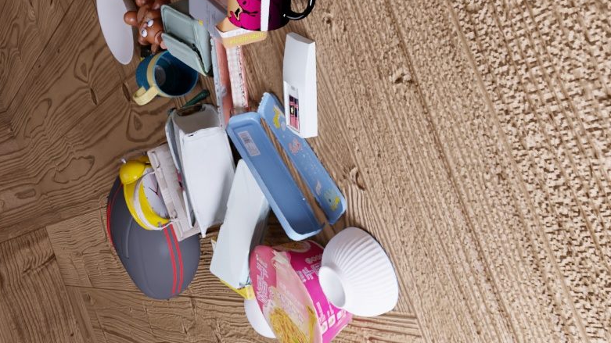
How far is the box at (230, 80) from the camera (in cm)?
109.5
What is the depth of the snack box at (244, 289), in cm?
122.5
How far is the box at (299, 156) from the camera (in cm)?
100.7
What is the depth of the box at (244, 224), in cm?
111.9
